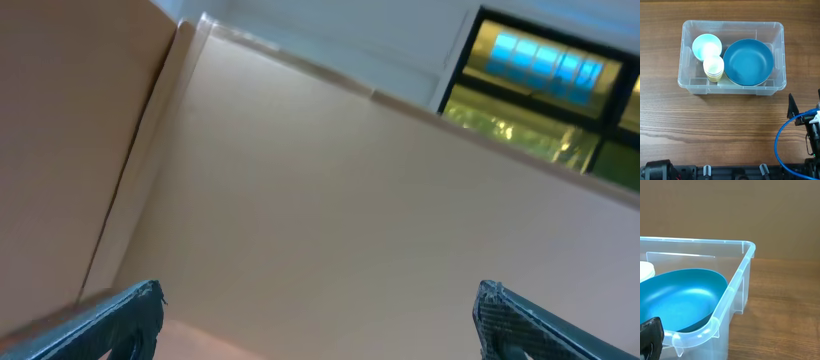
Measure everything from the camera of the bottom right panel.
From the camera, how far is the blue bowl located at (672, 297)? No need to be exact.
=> Approximately 38cm.
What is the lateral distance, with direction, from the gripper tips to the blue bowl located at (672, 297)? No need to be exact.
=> It comes to 17cm to the left.
